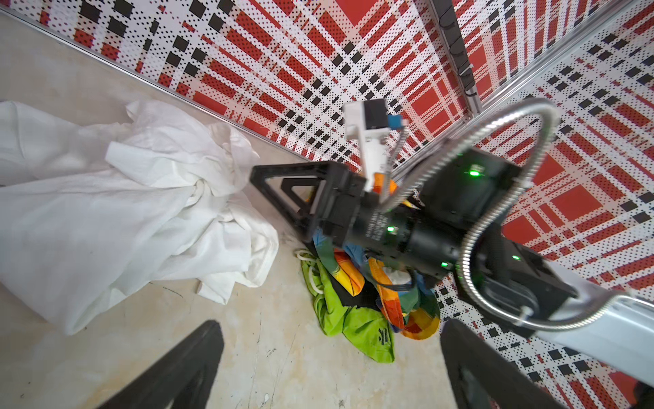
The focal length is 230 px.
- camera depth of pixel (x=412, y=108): 708 mm
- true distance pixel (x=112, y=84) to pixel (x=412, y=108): 694 mm
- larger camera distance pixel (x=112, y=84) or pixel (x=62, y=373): Pixel (x=112, y=84)
